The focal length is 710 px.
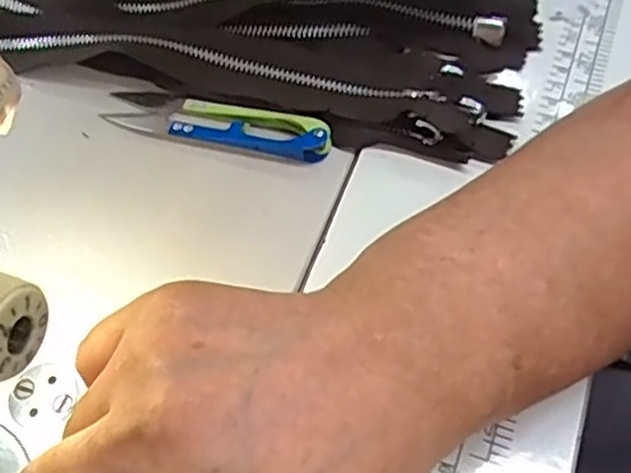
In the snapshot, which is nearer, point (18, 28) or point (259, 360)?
point (259, 360)

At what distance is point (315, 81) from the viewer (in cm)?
31.8

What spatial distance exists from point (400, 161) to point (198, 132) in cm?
8.8

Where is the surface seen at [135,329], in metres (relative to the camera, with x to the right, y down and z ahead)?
(-0.049, 0.025, 0.192)

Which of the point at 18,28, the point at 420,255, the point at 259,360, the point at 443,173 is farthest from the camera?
the point at 18,28

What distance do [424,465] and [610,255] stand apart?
8.2cm

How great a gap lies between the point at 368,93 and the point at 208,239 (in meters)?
0.094

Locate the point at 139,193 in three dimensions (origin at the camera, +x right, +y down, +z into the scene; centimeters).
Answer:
(-7.5, -1.8, 30.2)

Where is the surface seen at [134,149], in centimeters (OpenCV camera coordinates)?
(-7.9, -3.8, 30.9)

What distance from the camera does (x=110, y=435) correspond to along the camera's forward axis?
0.176 meters

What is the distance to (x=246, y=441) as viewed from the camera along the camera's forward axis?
0.176 metres

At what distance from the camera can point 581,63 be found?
32.5 cm

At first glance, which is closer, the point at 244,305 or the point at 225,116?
the point at 244,305

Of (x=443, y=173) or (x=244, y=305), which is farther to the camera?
(x=443, y=173)

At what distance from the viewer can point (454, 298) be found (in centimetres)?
20.1

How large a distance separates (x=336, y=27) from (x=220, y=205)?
0.107 meters

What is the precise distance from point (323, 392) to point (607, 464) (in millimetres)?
269

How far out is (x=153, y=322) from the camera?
19.2 cm

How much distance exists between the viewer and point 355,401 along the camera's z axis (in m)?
0.189

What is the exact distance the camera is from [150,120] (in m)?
0.314

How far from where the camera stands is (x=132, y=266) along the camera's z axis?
0.289 metres

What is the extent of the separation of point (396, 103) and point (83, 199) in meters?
0.140

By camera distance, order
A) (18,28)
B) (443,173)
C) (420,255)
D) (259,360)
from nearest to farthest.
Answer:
(259,360) < (420,255) < (443,173) < (18,28)
